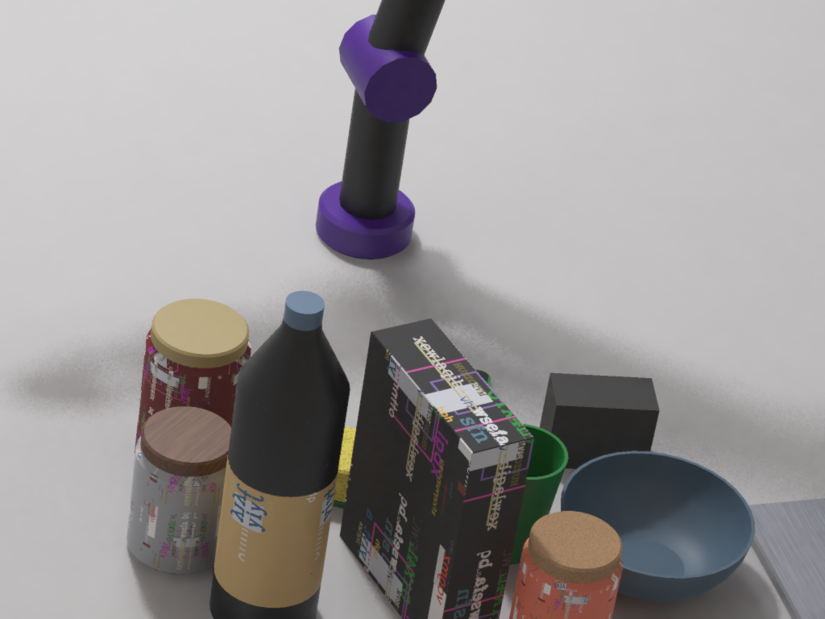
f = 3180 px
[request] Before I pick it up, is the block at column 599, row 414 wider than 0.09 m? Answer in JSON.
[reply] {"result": false}
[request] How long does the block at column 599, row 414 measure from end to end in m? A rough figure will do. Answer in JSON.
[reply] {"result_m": 0.1}
